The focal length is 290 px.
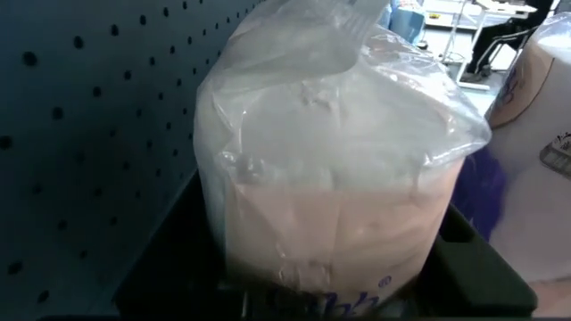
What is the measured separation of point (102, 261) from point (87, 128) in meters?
0.081

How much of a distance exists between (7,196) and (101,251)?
0.065 meters

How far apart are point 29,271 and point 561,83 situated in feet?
0.870

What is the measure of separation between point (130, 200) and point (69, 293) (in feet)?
0.194

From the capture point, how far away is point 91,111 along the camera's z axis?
0.147 meters

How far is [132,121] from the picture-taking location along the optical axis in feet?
0.579

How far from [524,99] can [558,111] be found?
0.021m

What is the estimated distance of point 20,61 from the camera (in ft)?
0.371

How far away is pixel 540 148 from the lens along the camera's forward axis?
0.143 meters

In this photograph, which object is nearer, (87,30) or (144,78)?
(87,30)

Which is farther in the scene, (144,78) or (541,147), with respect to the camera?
(144,78)

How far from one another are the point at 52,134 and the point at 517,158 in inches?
9.11

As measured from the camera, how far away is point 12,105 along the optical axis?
0.112 m

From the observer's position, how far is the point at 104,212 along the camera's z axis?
167mm

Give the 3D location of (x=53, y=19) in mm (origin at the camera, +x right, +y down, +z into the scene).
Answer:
(-99, -62, 123)

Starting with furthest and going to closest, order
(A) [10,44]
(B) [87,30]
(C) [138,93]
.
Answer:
(C) [138,93]
(B) [87,30]
(A) [10,44]

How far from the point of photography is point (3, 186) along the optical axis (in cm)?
11.4

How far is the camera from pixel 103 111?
154 millimetres

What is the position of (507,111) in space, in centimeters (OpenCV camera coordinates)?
(12.9, -3.1, 16.7)

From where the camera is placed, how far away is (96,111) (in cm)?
15.0

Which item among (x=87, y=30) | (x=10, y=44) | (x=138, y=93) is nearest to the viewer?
(x=10, y=44)

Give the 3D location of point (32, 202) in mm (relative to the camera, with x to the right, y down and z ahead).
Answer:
(-111, 17, 126)

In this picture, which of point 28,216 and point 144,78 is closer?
point 28,216
